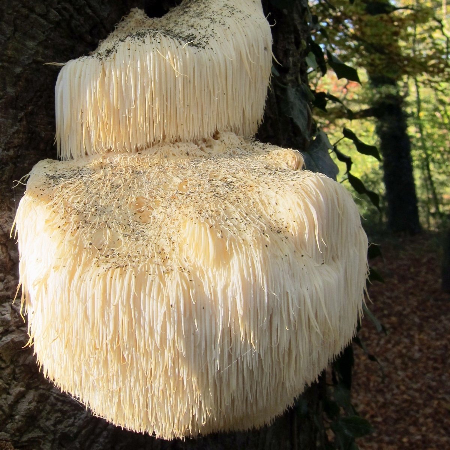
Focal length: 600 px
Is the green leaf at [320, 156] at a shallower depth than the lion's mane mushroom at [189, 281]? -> no
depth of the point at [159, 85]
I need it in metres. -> Close to 0.461 m.
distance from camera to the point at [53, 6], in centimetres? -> The point at [53, 6] sits about 49.4 cm away.
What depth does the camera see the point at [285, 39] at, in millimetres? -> Maybe 580 mm.
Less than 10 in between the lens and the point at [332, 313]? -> no
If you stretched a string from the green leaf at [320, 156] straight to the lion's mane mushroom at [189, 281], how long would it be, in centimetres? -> I get 23.4 cm.
